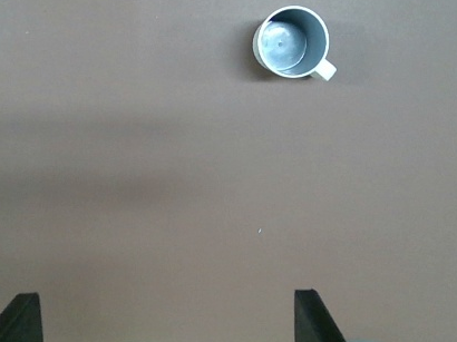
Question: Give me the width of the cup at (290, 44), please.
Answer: ~9.4 centimetres

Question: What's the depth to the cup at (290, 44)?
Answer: ~58.2 centimetres

